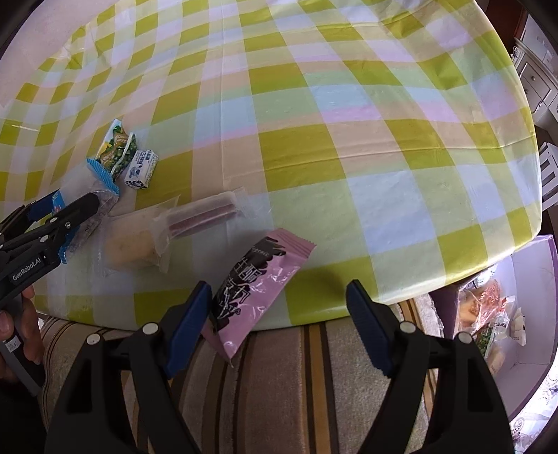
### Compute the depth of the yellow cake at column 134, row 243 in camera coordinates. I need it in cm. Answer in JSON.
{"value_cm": 12.6}

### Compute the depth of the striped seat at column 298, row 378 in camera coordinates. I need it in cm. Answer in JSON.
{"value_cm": 9.1}

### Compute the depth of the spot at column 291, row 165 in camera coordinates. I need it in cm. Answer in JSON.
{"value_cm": 15.4}

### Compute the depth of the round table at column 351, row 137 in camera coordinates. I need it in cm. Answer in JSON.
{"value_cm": 15.9}

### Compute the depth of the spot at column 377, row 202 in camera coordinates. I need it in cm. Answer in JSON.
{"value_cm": 14.0}

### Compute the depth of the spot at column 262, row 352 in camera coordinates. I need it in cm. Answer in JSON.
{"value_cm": 10.9}

